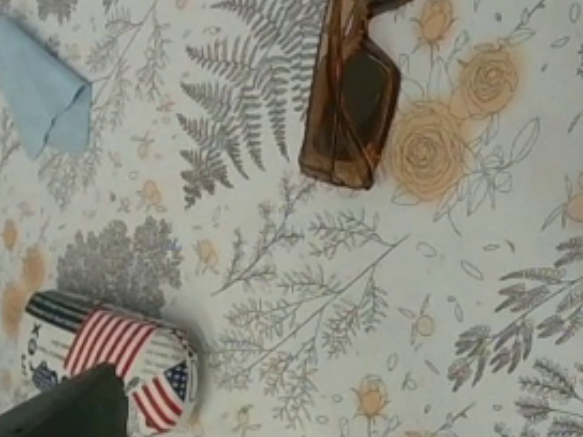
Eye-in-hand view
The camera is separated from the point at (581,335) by 316 millimeters.
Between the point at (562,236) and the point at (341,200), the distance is 115 millimeters.
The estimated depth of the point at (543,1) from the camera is 329 millimeters.
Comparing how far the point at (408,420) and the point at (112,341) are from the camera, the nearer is the point at (408,420).
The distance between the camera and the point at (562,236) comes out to 322 millimeters.
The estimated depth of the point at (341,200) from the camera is 402 millimeters.
